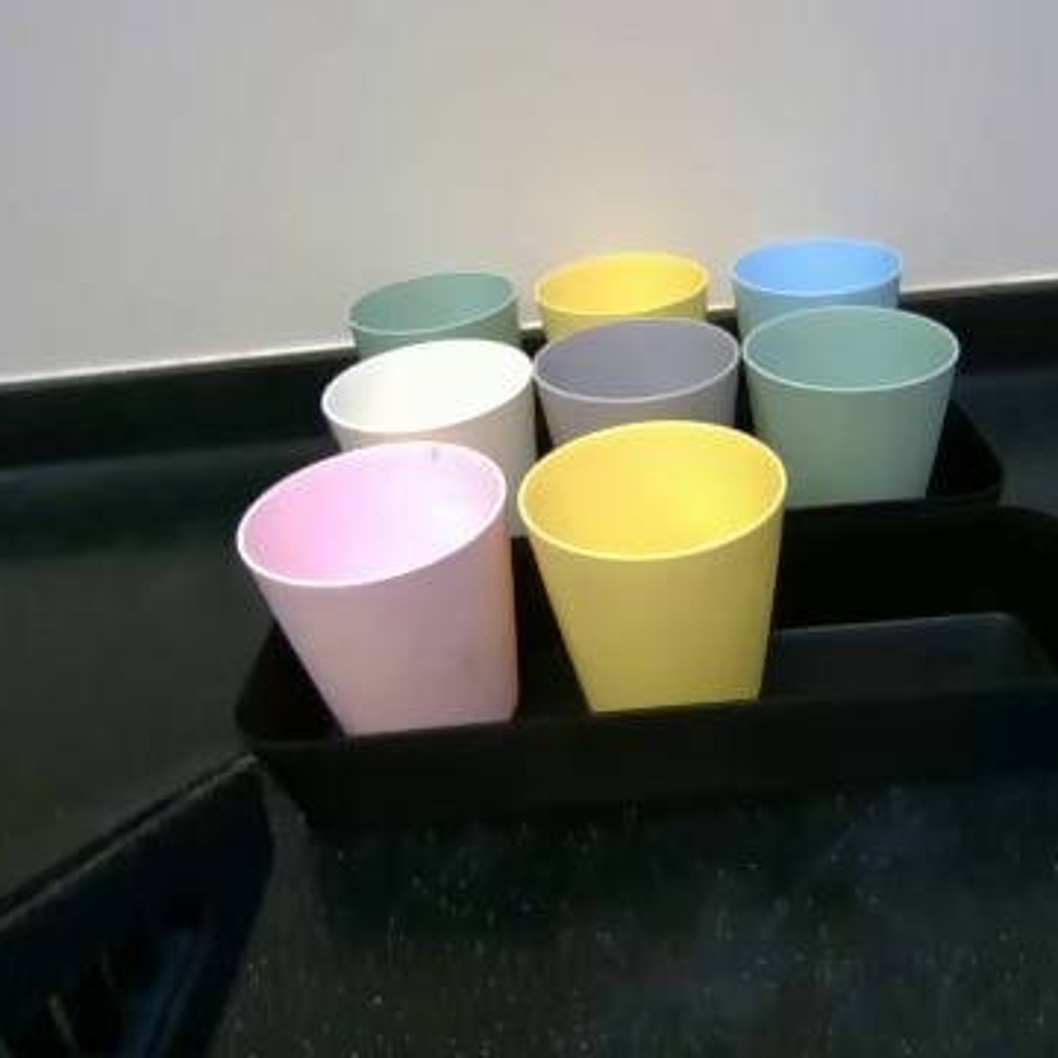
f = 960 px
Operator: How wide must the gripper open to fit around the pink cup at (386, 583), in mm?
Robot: 67 mm
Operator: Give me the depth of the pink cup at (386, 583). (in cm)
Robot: 24.8 cm
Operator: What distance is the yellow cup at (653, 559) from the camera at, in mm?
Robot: 242 mm
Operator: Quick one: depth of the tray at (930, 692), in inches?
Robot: 10.1 in
